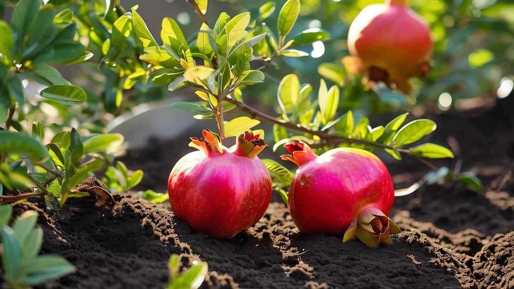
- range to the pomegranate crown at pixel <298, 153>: 64.9 centimeters
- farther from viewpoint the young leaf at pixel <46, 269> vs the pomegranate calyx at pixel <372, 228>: the pomegranate calyx
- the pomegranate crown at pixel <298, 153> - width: 2.8 centimeters
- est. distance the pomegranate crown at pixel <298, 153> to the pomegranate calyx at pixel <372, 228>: 8.7 centimeters
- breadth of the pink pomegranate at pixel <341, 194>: 7.4 centimeters
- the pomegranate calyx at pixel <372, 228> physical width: 4.1 centimeters
